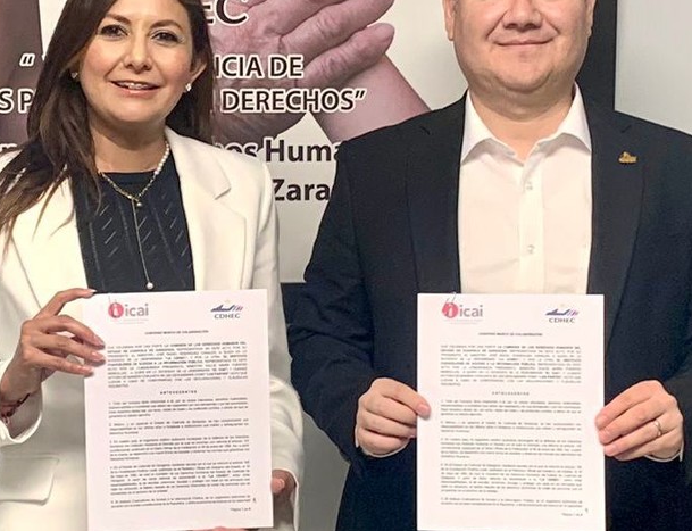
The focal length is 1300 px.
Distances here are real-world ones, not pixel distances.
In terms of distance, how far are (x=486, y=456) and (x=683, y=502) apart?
0.32m

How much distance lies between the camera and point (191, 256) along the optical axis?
1.69 meters

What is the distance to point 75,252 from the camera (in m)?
1.65

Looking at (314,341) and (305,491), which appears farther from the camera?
(305,491)

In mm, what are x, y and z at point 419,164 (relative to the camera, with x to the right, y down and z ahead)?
(101, -138, 1771)

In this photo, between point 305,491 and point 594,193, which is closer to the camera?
point 594,193

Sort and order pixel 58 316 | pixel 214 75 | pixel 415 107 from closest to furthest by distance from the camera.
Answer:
pixel 58 316, pixel 214 75, pixel 415 107

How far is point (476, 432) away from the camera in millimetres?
1602

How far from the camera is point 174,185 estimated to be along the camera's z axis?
1.73m

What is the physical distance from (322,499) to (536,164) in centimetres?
88

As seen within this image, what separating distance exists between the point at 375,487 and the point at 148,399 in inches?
13.8

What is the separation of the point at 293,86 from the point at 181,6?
1.95 ft

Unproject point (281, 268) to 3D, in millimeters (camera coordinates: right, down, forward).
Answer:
(-116, 6, 2318)

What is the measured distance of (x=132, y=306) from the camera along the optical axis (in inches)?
61.2

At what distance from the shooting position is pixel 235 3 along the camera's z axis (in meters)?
2.25

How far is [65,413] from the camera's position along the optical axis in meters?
1.69

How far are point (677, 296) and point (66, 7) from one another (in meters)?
0.88

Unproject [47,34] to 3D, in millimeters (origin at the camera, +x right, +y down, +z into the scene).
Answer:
(-513, -396, 2221)

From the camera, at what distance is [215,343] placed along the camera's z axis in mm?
1588

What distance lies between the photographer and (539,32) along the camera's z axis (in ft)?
5.48

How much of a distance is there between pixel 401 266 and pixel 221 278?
241 mm

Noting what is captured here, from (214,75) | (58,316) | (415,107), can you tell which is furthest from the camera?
(415,107)
